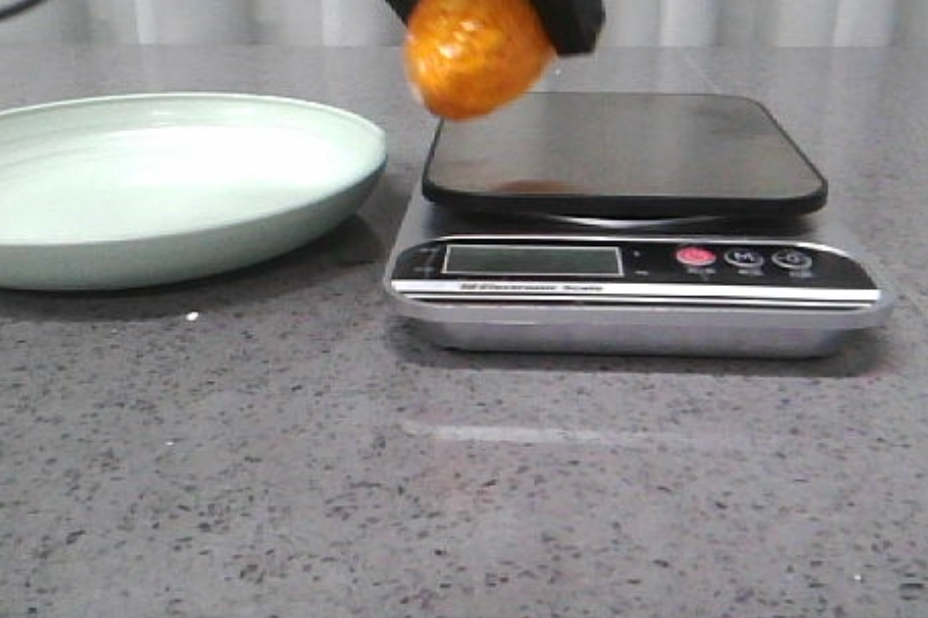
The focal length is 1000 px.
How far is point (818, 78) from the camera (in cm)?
82.0
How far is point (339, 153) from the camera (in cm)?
45.0
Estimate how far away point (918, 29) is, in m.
0.82
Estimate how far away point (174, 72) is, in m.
0.78
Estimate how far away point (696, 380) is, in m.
0.29
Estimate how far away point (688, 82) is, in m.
0.77
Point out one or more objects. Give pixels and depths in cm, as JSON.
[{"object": "pale green plate", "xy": [39, 190], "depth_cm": 44.2}]
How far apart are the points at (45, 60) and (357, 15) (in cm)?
25.7
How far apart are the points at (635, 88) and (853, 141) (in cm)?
17.8
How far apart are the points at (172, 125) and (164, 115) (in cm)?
0.6
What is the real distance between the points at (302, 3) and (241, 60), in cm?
7.1
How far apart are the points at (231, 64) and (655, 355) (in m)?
0.60
